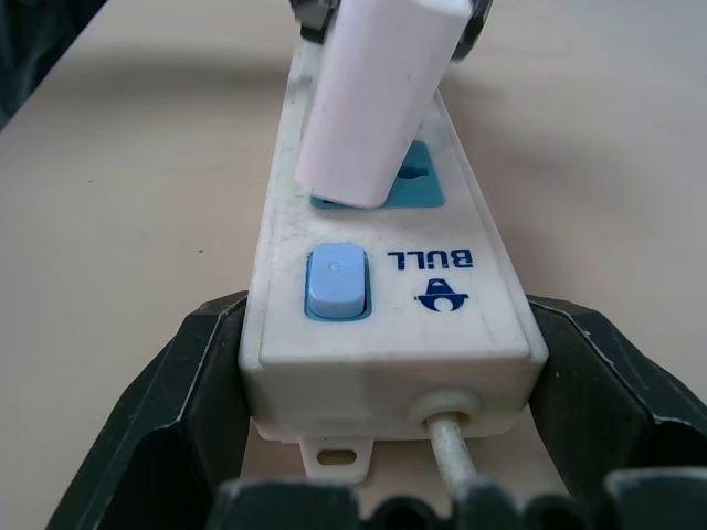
Distance from camera to the blue socket at pixel <414, 191> minus distance to point <360, 94>: what is it?
[A] 0.023 meters [B] 0.047 meters
A
What's the as-the-crow-flies distance from point <408, 71> to the blue socket at pixel <414, 191>?
[A] 0.009 meters [B] 0.004 meters [C] 0.033 meters [D] 0.017 meters
C
Can you tell if point <443, 172> is closer to the camera than the charger at pixel <376, 99>?
[A] Yes [B] No
B
Does the camera see point <329, 277> at a greater distance than point <129, 417>?
[A] Yes [B] No
A
Judging from the image, how far is point <129, 417> from the charger at pixel <376, 99>?
[A] 0.032 meters [B] 0.068 meters
B
